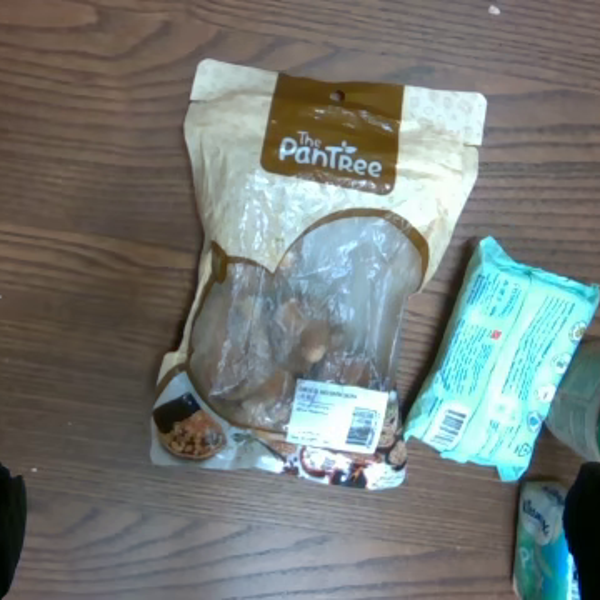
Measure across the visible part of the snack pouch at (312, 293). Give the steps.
Real span ≈ 21.4 cm
Edge pixels: (290, 472), (339, 83)
Span in pixels = √((339 - 290)² + (472 - 83)²) = 392 px
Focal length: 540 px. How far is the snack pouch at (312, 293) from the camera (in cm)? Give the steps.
Depth = focal length · real span / span in pixels = 540 · 21.4 / 392 = 29.5 cm
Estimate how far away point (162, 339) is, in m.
0.315
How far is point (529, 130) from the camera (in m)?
0.309
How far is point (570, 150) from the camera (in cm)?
31.1
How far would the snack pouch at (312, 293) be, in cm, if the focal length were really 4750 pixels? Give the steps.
Depth = focal length · real span / span in pixels = 4750 · 21.4 / 392 = 259.3 cm
